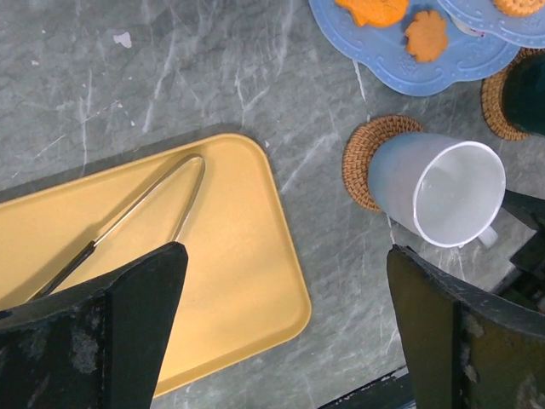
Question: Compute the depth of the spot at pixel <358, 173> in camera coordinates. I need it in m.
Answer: roughly 0.355 metres

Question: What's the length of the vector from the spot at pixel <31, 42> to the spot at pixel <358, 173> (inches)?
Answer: roughly 11.1 inches

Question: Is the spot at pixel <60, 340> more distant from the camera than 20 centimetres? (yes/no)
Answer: no

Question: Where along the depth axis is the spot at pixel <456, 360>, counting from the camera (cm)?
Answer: roughly 8.0 centimetres

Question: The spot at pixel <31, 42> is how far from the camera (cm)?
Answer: roughly 27.3 centimetres

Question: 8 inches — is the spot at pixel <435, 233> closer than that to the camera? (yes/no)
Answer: no

